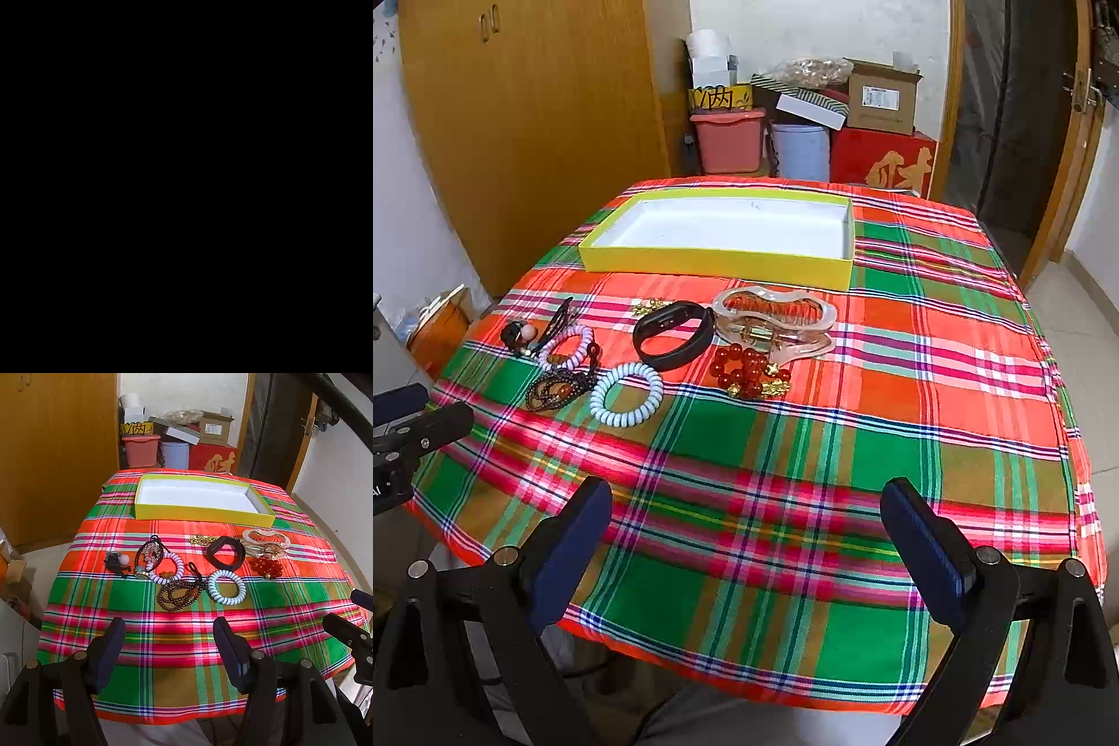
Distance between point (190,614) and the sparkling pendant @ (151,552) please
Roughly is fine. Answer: 4 inches
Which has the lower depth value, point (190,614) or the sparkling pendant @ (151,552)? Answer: Point (190,614)
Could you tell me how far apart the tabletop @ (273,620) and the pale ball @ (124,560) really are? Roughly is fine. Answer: 9 inches
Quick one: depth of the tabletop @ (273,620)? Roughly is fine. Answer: 8 inches
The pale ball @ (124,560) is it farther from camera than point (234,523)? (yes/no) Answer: No
